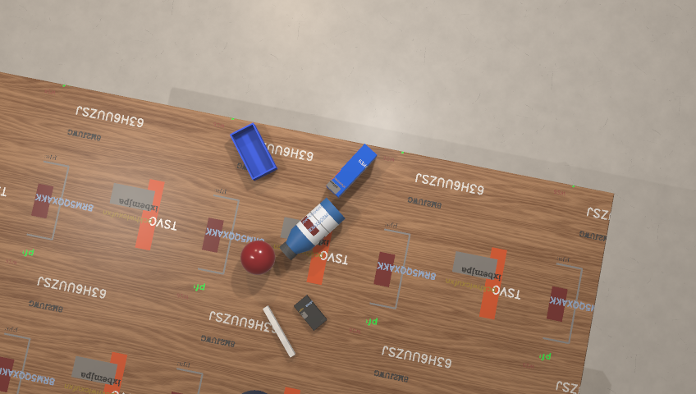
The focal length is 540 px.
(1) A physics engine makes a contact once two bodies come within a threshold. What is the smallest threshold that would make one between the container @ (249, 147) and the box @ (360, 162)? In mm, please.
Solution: 90
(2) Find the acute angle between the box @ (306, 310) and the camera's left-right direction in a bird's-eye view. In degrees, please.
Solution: 50
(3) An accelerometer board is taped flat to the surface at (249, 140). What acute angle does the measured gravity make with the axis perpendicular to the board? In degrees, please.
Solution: 0
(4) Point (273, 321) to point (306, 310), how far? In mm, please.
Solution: 58
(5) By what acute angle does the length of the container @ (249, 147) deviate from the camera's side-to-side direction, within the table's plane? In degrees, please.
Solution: 63
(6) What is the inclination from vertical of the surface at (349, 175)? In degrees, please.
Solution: 90
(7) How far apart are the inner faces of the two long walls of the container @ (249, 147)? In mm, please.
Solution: 39
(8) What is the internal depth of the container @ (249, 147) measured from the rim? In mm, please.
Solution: 21
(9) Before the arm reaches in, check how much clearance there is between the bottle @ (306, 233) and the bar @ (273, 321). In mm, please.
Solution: 89
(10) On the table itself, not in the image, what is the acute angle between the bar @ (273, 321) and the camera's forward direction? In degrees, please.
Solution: 30
